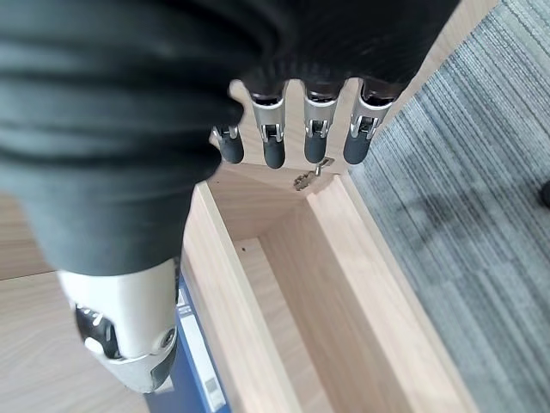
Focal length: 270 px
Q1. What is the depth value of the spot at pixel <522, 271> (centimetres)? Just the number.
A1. 49.1

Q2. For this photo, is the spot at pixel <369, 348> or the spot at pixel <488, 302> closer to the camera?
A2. spot at pixel <488, 302>

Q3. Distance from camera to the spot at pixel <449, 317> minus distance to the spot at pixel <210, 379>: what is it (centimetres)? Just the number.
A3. 22.5

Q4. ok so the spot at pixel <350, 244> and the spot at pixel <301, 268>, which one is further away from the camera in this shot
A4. spot at pixel <301, 268>

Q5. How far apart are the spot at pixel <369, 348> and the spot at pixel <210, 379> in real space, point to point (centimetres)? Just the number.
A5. 43.8

